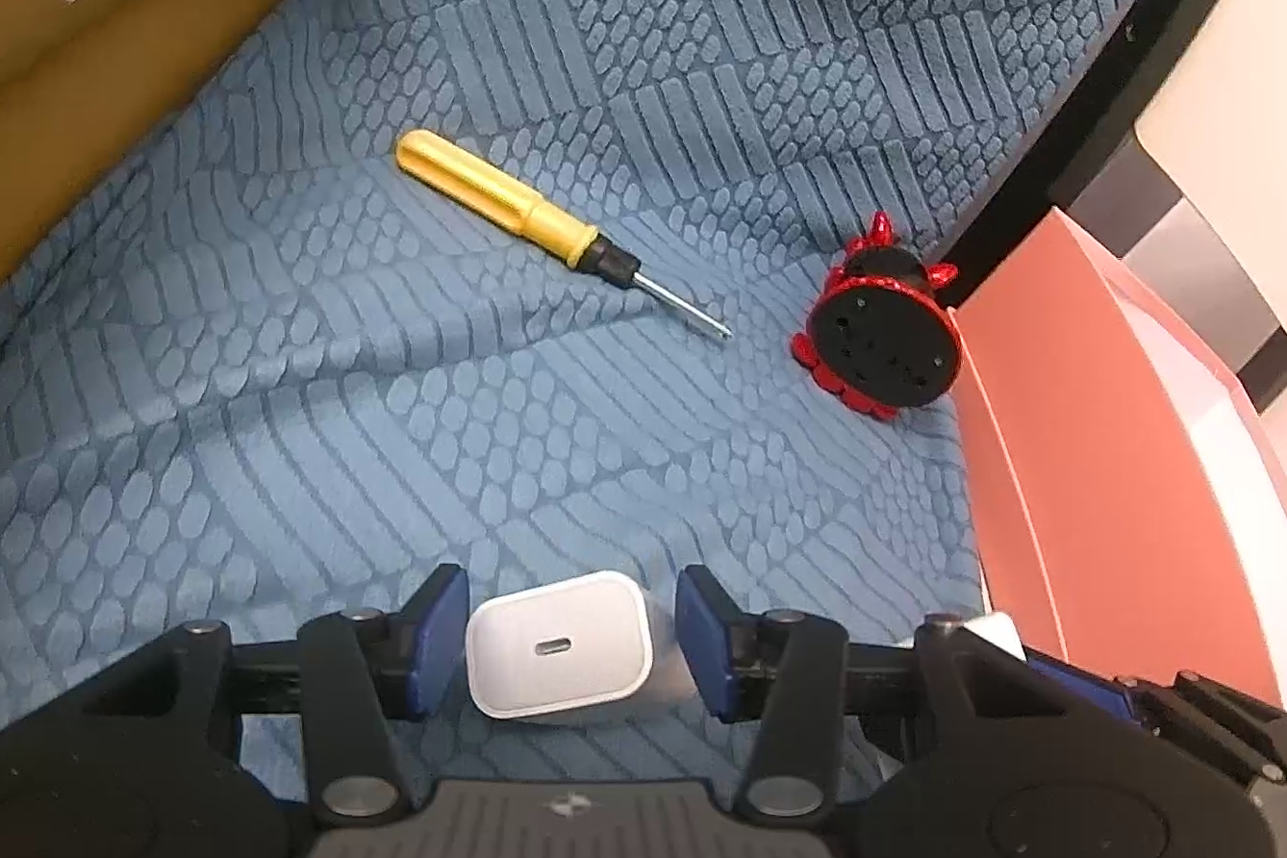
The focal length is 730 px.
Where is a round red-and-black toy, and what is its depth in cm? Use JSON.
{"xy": [876, 341], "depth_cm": 31.0}
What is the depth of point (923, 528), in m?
0.307
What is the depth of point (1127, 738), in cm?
5.6
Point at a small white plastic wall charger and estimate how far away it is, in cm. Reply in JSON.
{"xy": [577, 642], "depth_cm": 13.5}
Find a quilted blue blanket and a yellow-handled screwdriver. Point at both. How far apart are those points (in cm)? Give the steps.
Quilted blue blanket: at (273, 381), depth ≈ 21.3 cm
Yellow-handled screwdriver: at (433, 160), depth ≈ 30.3 cm
Offset in the image plane ≈ 10.8 cm
Depth offset = 30.3 - 21.3 = 9.0 cm
Total distance = sqrt(offset in the image plane^2 + depth offset^2) = sqrt(10.8^2 + 9.0^2) = 14.1 cm
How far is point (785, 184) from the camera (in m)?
0.363
